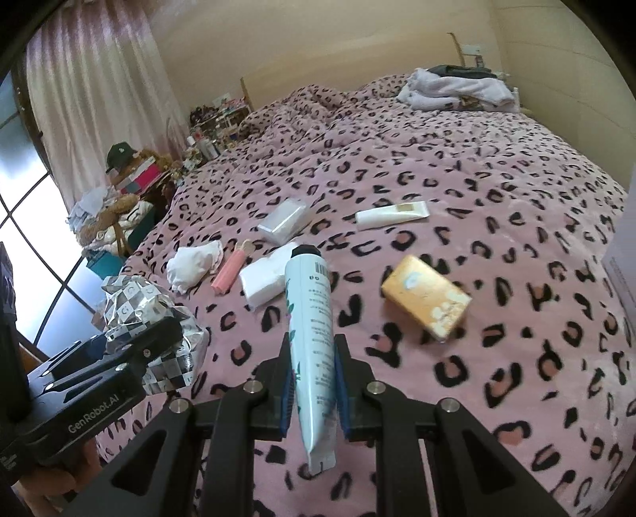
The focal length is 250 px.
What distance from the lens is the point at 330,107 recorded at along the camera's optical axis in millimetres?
975

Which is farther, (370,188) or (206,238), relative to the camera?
(206,238)

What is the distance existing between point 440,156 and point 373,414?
528mm

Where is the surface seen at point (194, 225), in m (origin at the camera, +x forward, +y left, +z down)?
(0.570, 0.306, -0.128)

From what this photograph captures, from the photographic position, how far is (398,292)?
225mm

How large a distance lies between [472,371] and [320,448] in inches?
7.39

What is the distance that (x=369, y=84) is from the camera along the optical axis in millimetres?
950

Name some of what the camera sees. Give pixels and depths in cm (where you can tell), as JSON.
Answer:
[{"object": "orange box", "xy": [425, 304], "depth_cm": 20.8}, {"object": "white tube", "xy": [392, 215], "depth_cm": 33.0}, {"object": "pink stick", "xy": [229, 271], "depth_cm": 37.7}, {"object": "white cloth", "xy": [195, 265], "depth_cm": 39.3}, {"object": "pale blue floral tube", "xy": [312, 318], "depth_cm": 10.2}, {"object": "clear-wrapped pack", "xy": [284, 221]}]

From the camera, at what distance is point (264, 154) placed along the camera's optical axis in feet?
2.75

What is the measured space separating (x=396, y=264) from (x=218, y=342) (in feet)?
0.85

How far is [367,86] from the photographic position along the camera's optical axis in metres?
0.94

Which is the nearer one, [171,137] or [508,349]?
[508,349]

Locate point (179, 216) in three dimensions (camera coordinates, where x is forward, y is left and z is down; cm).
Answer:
(63.5, 39.7, -17.3)

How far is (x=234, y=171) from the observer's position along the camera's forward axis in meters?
0.82

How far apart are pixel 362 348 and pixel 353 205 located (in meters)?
0.26

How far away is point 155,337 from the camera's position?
0.13 meters

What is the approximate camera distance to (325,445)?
0.08m

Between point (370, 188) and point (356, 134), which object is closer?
point (370, 188)
